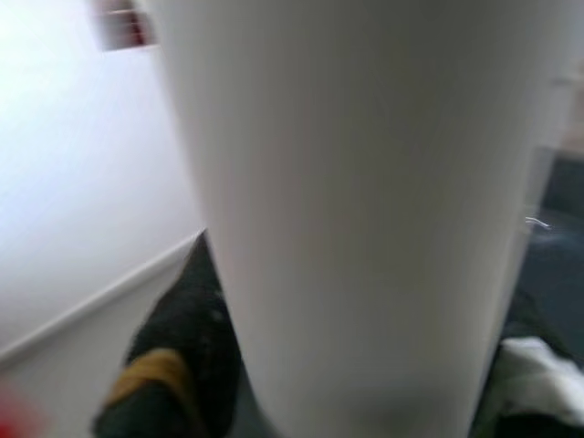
Query: Can you tell how far pixel [383, 192] is from the camera in centimeters? A rough figure will do. Number only.
Result: 6
Query: I'd like the distance from the camera to pixel [182, 69]. (Unit: centimeters) A rough figure will do. Number only.
Result: 7
Query: So how far away from us is pixel [363, 242] in this picture in centimeters? A rough figure will do. Number only.
Result: 7
Query: In this picture, how far from the camera is pixel [464, 17] in centimeters? A rough figure will do. Number only.
Result: 4
Query: Please tell me the depth of pixel [309, 200] as seen from the camera. (Unit: centimeters) A rough figure will do. Number only.
Result: 7
Query: If I'm looking through this camera, how far away is pixel [461, 280] in centimeters? A rough figure will do. Number only.
Result: 7
Query: Estimate the distance between the camera and pixel [317, 183]. (Unit: centimeters) A rough figure will do. Number only.
Result: 7
Query: Any idea how far pixel [464, 17] is from pixel [309, 200] in centimeters? A rough figure will do. Number only.
Result: 4
